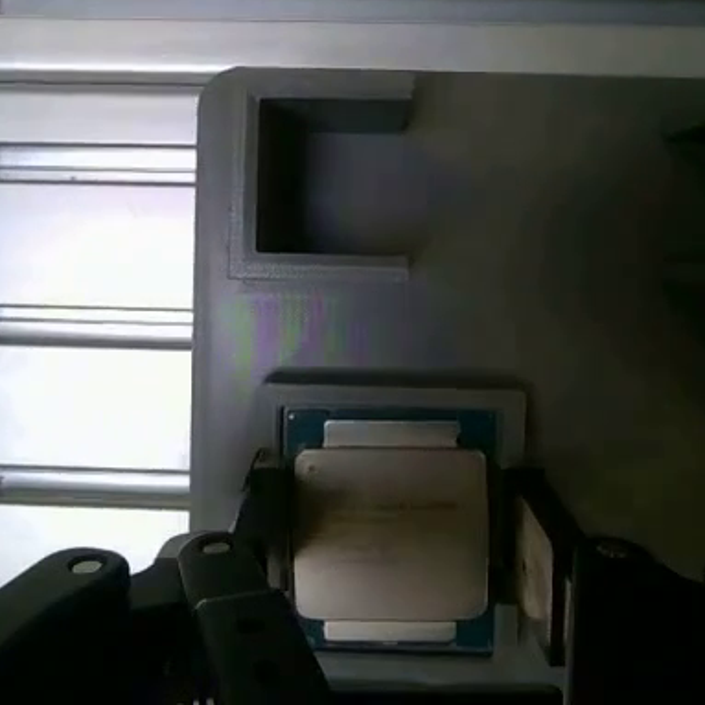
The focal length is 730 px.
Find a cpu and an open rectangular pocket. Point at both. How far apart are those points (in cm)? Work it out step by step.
Cpu: at (391, 531), depth: about 15.5 cm
Open rectangular pocket: at (330, 181), depth: about 16.8 cm
Offset across the image: about 7.7 cm
Depth offset = 16.8 - 15.5 = 1.3 cm
Total distance = sqrt(offset across the image^2 + depth offset^2) = sqrt(7.7^2 + 1.3^2) = 7.8 cm
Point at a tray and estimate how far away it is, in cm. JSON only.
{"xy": [578, 319], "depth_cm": 16.7}
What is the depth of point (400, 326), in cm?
16.8
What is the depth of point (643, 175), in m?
0.166
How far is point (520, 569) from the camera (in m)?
0.144
